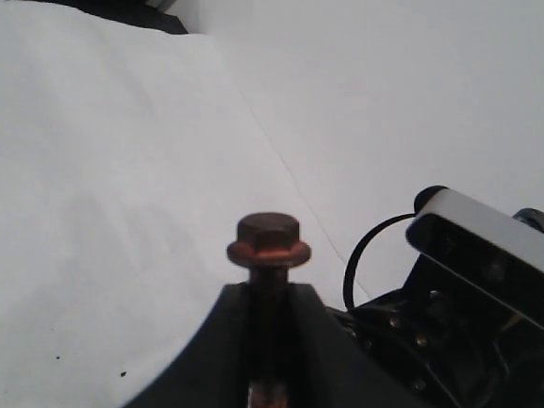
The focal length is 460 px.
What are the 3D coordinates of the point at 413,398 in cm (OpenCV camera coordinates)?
(2.1, 2.9, 7.1)

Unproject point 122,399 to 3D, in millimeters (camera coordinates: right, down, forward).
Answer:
(-104, 136, 327)

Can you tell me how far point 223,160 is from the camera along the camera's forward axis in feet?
2.023

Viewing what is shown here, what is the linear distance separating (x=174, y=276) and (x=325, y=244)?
1.149ft

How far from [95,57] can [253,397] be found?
1.595 feet

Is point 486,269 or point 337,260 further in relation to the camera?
point 337,260

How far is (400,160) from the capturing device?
2.210 ft

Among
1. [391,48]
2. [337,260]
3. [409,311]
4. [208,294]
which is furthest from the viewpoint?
[337,260]

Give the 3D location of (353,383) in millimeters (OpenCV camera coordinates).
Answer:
(13, 28, 74)

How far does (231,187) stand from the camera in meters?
0.594

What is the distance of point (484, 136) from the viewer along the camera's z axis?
621 mm

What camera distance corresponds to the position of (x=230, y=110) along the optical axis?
2.336 feet

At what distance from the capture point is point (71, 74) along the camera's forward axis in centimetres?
45.9

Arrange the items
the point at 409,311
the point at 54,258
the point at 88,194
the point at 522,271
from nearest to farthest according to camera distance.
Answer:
the point at 522,271, the point at 409,311, the point at 54,258, the point at 88,194

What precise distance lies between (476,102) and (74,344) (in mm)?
550

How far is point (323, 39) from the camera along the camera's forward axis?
0.684 m

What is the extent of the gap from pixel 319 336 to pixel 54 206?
1.078ft

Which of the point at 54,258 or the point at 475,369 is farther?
the point at 54,258

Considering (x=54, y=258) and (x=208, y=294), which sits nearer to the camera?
(x=54, y=258)

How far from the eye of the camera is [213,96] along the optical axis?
689mm

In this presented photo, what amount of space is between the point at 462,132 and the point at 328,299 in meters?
0.289

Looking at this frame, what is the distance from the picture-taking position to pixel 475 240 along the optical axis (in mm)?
179

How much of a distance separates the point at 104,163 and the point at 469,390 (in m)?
0.355
